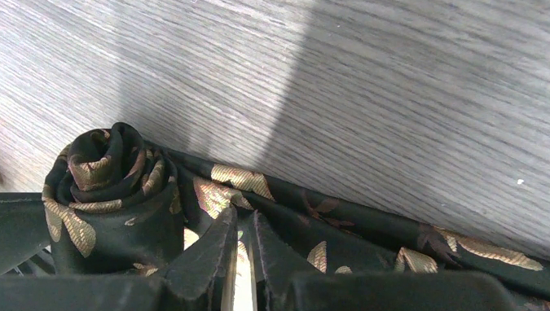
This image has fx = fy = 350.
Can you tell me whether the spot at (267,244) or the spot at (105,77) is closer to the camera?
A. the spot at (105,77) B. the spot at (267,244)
B. the spot at (267,244)
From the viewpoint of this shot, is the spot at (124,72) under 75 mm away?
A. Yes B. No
B. No
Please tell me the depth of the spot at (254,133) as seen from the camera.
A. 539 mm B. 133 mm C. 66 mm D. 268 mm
B. 133 mm
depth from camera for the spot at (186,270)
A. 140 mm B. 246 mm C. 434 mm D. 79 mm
D. 79 mm
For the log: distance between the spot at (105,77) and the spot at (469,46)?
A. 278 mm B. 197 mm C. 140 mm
C. 140 mm
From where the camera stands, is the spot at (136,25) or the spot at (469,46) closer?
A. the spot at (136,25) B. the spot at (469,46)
B. the spot at (469,46)
